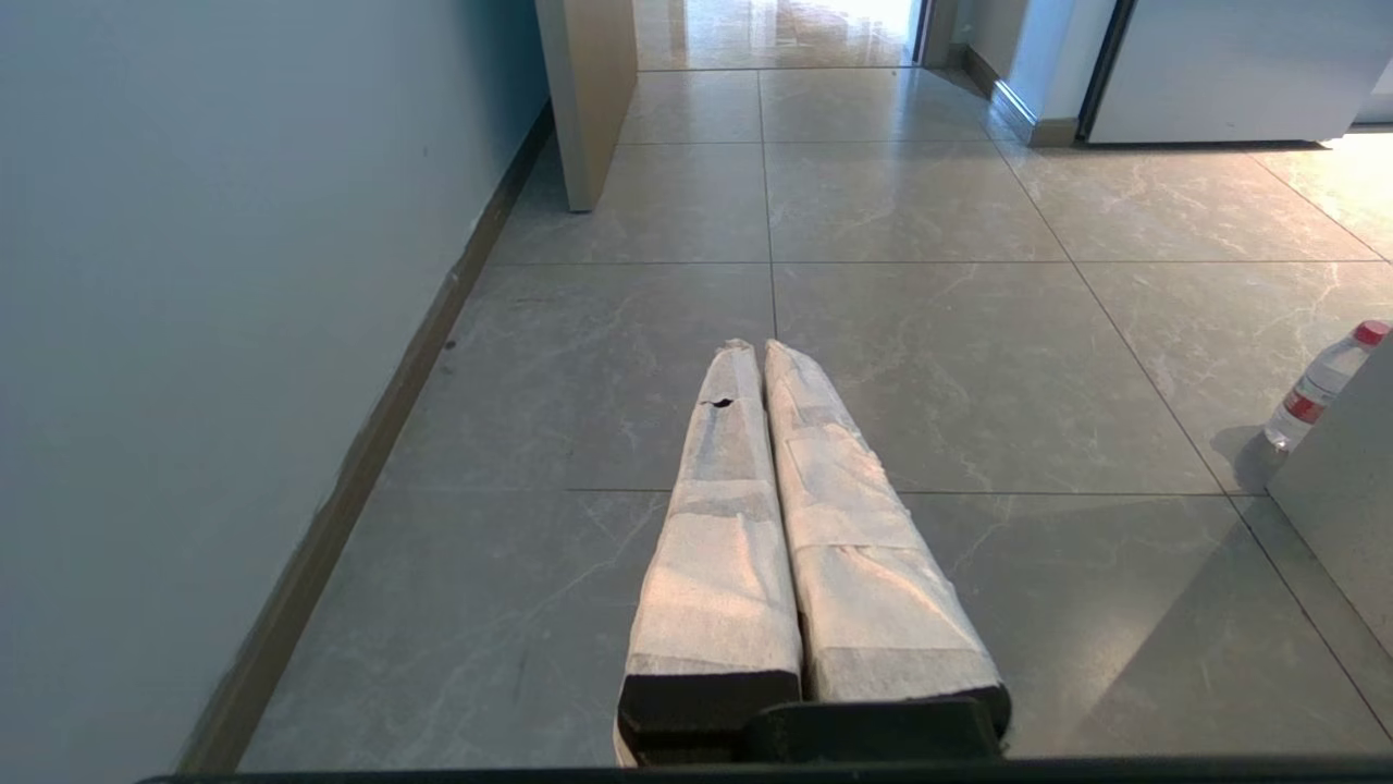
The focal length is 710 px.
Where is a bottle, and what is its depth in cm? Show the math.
Pixel: (1322, 382)
Edge pixels: (1270, 445), (1373, 319)
Span in pixels = sqrt((1373 - 1270)^2 + (445 - 319)^2) = 163 px
True span ≈ 21.0 cm
Distance = focal length * true span / span in pixels = 710 * 21.0 / 163 = 91.5 cm
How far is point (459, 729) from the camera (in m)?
0.758
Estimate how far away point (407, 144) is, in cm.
113.2
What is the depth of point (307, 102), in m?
0.861
